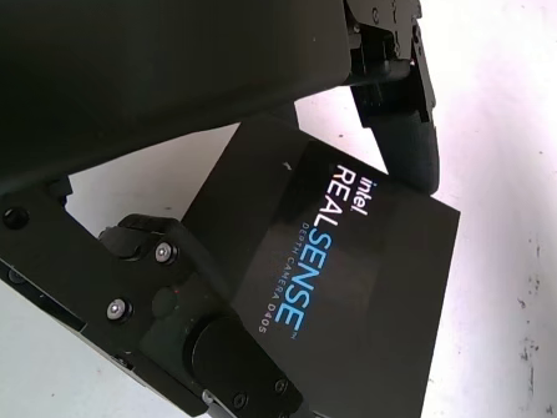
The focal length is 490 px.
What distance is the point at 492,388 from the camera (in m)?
0.234

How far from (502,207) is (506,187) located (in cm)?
1.6

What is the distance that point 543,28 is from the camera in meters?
0.350

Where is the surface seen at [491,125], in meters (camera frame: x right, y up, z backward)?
(0.136, 0.053, -0.301)

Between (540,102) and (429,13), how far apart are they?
0.099 m

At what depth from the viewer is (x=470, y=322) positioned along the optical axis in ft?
0.801

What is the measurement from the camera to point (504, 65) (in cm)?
32.2

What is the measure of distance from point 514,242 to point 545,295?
0.107ft

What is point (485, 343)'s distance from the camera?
24.2 centimetres

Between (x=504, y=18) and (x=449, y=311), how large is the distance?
0.737ft

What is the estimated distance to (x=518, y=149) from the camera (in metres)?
0.303

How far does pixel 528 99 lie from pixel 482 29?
0.058 meters

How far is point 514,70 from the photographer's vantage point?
0.325 m

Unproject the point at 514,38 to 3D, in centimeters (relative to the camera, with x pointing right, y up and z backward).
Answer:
(16.9, 12.2, -33.4)

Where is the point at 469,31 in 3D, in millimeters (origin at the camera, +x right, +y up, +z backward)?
(130, 121, -320)

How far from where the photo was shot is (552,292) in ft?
0.874

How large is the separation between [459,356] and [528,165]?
13.8cm

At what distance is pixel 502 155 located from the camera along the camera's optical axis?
296 mm
